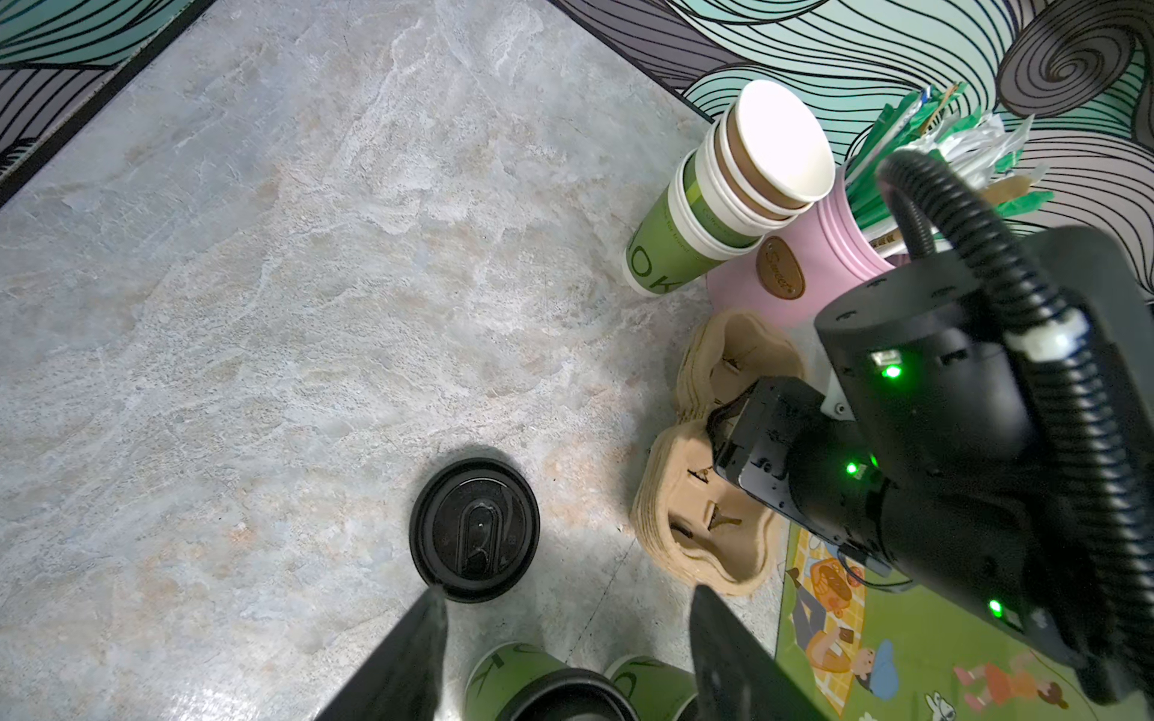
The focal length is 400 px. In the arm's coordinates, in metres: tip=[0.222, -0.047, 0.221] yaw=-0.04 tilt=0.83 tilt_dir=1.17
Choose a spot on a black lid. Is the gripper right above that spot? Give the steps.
Black lid: at (475, 527)
Spot straight below the gripper: (457, 541)
Error right in the image ≈ 0.011 m
Error up in the image ≈ 0.007 m
Image right, in the arm's axes = (cos(yaw), sin(yaw)) = (cos(-0.04), sin(-0.04)) = (0.999, -0.040)
Image up, in the arm's axes = (-sin(yaw), cos(yaw)) = (0.040, 0.999)
Move = error right * image right + error up * image up = 0.011 * (0.999, -0.040) + 0.007 * (0.040, 0.999) = (0.011, 0.007) m
New position = tip + move = (0.222, -0.047) + (0.011, 0.007) = (0.233, -0.040) m
Distance to move = sqrt(0.011^2 + 0.007^2) = 0.013 m
Lined up (within 0.02 m)? 0.013 < 0.02, so yes
